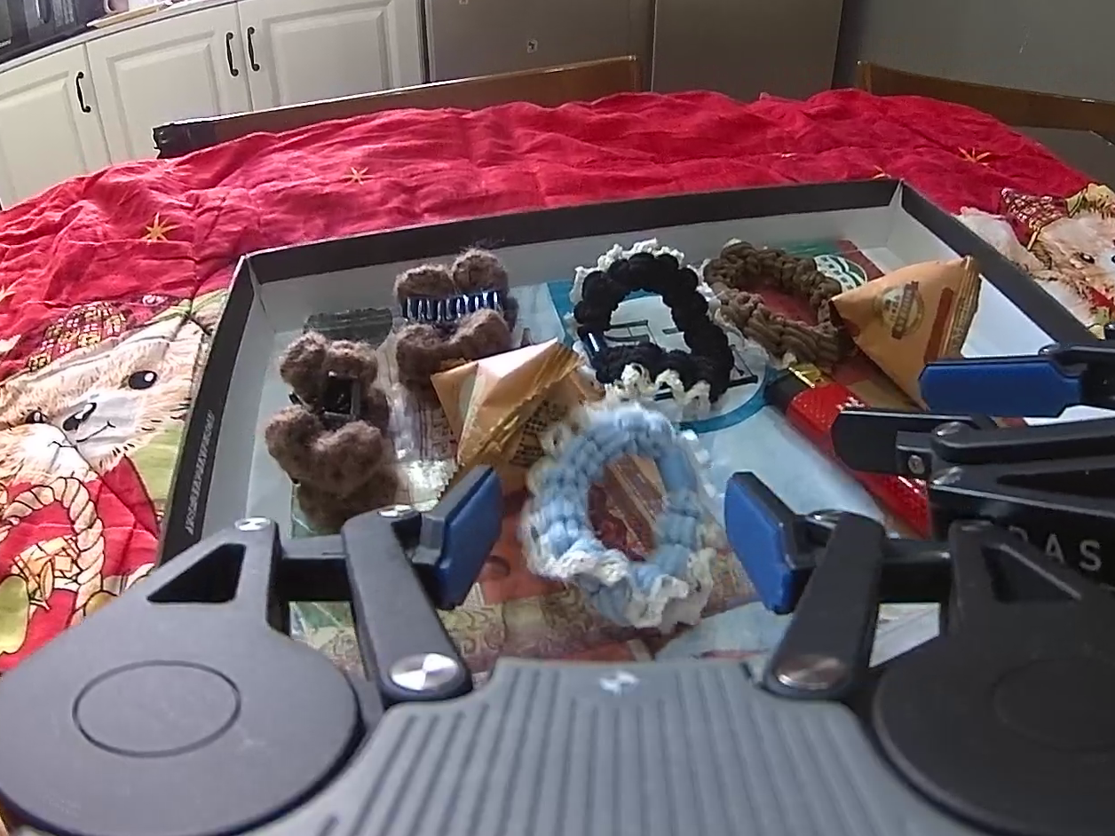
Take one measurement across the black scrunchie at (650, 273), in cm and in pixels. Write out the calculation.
True span ≈ 5.7 cm
Edges: (575, 308), (726, 333)
Apparent span = √((726 − 575)² + (333 − 308)²) = 153 px
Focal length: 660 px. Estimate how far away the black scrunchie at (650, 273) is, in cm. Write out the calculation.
Distance from the camera = focal length × true span ÷ apparent span = 660 × 5.7 ÷ 153 = 24.6 cm
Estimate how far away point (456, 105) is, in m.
0.568
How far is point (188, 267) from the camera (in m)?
0.303
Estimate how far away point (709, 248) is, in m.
0.302
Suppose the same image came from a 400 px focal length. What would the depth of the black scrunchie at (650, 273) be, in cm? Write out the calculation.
Distance from the camera = focal length × true span ÷ apparent span = 400 × 5.7 ÷ 153 = 14.9 cm
